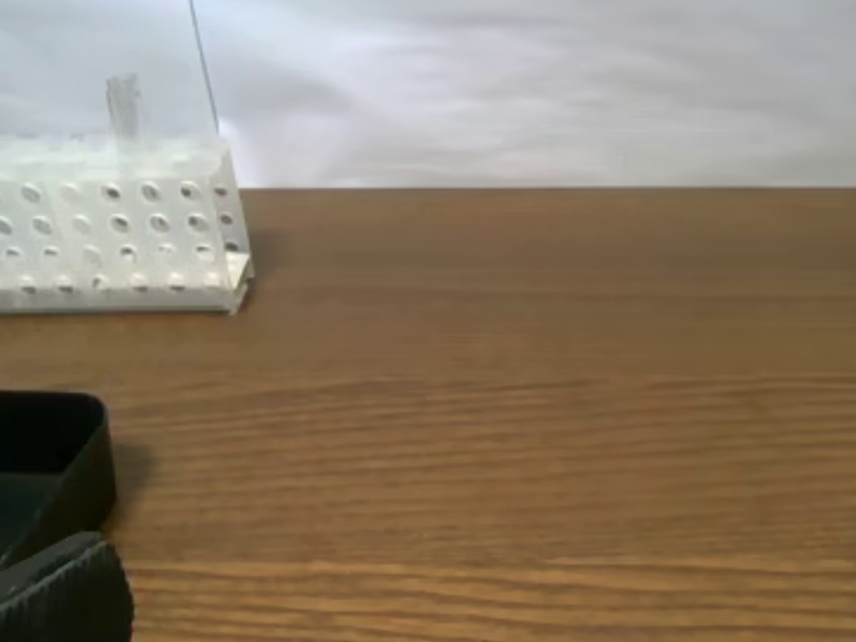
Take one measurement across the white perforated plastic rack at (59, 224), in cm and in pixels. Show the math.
Physical span ≈ 9.9 cm
Edge pixels: (64, 140), (69, 309)
Span in the image = √((69 - 64)² + (309 - 140)²) = 169 px
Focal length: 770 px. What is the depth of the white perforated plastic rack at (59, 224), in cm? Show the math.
Depth = focal length × physical span / span in the image = 770 × 9.9 / 169 = 45.1 cm
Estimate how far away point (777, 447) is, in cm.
36.9
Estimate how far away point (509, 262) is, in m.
0.519
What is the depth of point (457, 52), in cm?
56.2
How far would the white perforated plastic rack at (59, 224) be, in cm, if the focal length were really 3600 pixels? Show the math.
Depth = focal length × physical span / span in the image = 3600 × 9.9 / 169 = 210.9 cm
